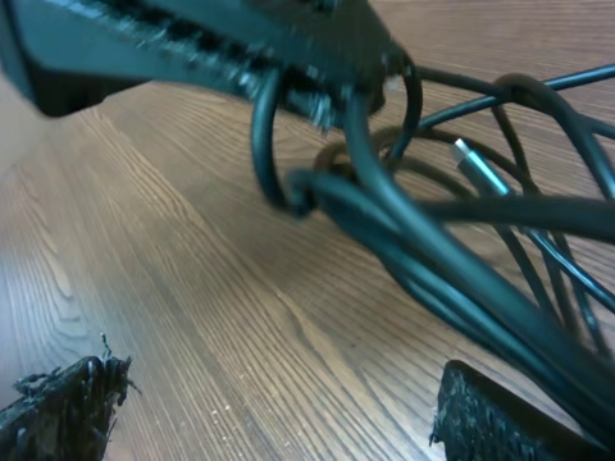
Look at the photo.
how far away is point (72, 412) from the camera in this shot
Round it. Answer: 0.07 m
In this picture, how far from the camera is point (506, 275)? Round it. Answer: 0.26 m
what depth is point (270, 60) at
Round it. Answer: 0.08 m
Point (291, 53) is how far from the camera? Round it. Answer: 0.07 m
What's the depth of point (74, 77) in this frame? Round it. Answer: 0.11 m
